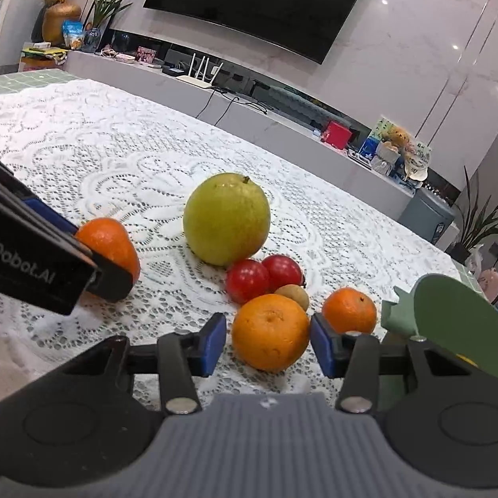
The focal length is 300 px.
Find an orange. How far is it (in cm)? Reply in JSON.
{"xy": [270, 326], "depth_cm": 14.3}
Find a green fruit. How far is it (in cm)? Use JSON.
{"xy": [226, 214], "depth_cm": 19.1}
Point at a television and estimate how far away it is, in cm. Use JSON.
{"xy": [299, 17], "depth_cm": 125.9}
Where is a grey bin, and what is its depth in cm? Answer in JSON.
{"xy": [427, 216], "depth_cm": 131.3}
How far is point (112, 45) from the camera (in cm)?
156.1
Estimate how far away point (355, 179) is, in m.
1.51
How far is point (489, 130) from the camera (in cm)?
141.4
